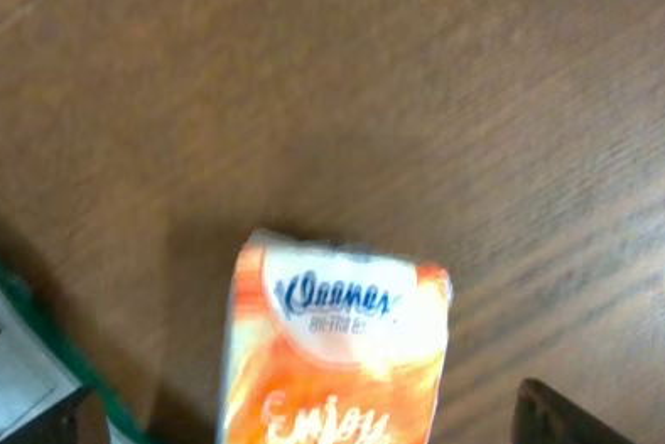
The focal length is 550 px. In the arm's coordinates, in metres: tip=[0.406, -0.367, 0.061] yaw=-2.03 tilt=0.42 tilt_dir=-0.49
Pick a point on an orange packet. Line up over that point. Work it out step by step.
Orange packet: pixel (336, 338)
Spot straight below the gripper: (307, 360)
Error right in the picture ≈ 0.008 m
Error up in the picture ≈ 0.005 m
Picture right, in the arm's axes = (cos(yaw), sin(yaw)) = (cos(-2.03), sin(-2.03)) = (-0.443, -0.896)
Picture up, in the arm's axes = (-sin(yaw), cos(yaw)) = (0.896, -0.443)
Move = error right × picture right + error up × picture up = 0.008 × (-0.443, -0.896) + 0.005 × (0.896, -0.443) = (0.001, -0.009) m
New position = tip + move = (0.406, -0.367) + (0.001, -0.009) = (0.407, -0.376) m
Length of the move = √(0.001² + (-0.009)²) = 0.009 m
Lined up already (within 0.02 m)? 0.009 < 0.02, so yes
